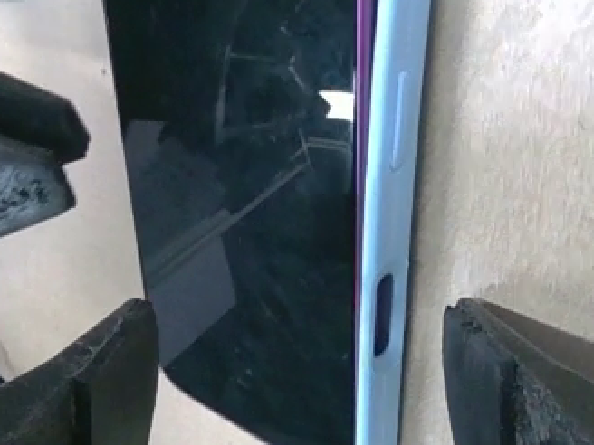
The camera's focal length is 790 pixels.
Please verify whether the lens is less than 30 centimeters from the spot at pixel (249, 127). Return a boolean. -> True
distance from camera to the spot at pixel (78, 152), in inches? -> 7.5 inches.
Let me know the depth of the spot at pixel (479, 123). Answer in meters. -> 0.136 meters.
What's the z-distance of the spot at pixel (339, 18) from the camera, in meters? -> 0.131 meters.
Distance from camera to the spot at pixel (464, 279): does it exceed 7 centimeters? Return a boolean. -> True
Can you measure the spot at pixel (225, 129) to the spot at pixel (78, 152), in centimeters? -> 4.6 centimeters.
